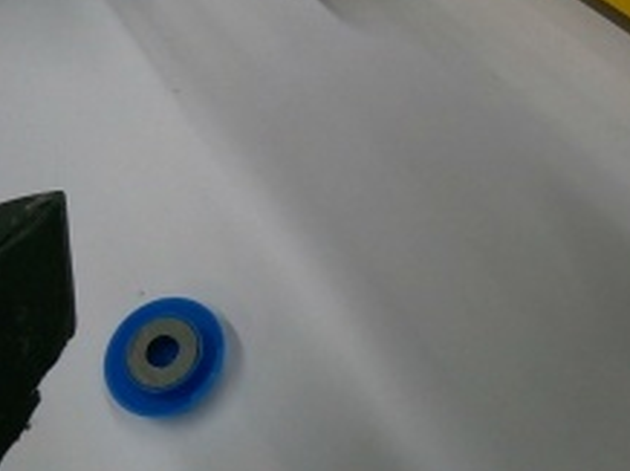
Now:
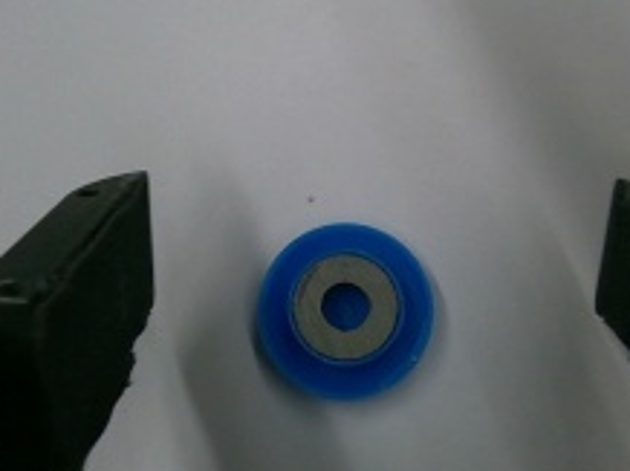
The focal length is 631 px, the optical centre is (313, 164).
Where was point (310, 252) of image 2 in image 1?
[138, 321]
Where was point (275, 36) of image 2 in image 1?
[110, 189]
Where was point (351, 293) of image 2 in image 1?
[166, 341]
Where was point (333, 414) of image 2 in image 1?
[167, 434]
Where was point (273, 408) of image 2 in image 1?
[123, 441]
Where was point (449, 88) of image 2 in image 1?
[231, 198]
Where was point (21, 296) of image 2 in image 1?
on the gripper
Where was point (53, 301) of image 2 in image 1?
on the gripper
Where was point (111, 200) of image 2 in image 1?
on the gripper
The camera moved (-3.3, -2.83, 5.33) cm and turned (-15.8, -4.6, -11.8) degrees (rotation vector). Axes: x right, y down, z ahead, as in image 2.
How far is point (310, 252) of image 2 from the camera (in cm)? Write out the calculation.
Same point in image 1: (138, 321)
Lens distortion: small
With the camera's turn undone = (138, 321) rotated by (15.8, 4.6, 11.8) degrees = (185, 112)
Disparity in y = 112 − 252 = -140 px
Pixels from centre = 112 − 164 = -52 px
Depth = (focal length × move down − pixels from centre × move ahead) ÷ disparity = (631 × (-2.83) − (-52) × 5.33) ÷ (-140) = (-1785.73 − (-277.16)) ÷ (-140) = -1508.57 ÷ (-140) = 10.8 cm
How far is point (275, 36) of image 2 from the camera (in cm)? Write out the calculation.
Same point in image 1: (110, 189)
Lens distortion: small
With the camera's turn undone = (110, 189) rotated by (15.8, 4.6, 11.8) degrees = (176, -23)
Disparity in x = 176 − 275 = -99 px
Pixels from centre = 176 − 313 = -137 px
Depth = (focal length × move right − pixels from centre × move ahead) ÷ disparity = (631 × (-3.3) − (-137) × 5.33) ÷ (-99) = (-2082.3 − (-730.21)) ÷ (-99) = -1352.09 ÷ (-99) = 13.7 cm
